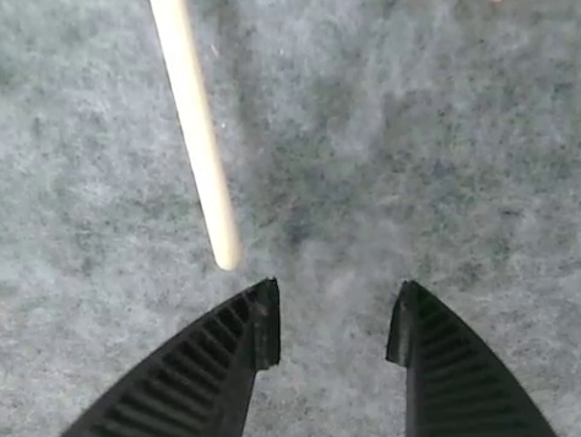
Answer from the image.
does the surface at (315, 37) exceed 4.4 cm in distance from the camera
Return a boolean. true
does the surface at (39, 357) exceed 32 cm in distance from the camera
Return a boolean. false
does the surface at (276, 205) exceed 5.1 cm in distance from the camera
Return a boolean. true
